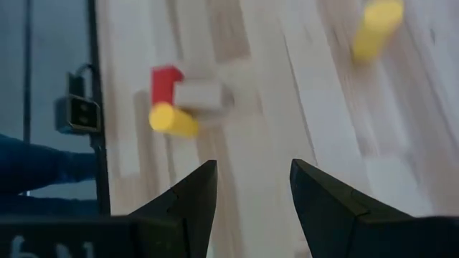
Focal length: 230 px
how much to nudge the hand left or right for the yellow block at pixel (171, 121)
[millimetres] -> Something like 73 mm to the left.
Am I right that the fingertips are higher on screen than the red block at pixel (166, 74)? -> No.
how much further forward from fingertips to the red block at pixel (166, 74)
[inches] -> The red block at pixel (166, 74) is 7.6 in ahead.
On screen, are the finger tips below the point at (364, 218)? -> No.
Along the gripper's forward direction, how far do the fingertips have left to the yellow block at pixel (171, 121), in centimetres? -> Estimated 12.9 cm.
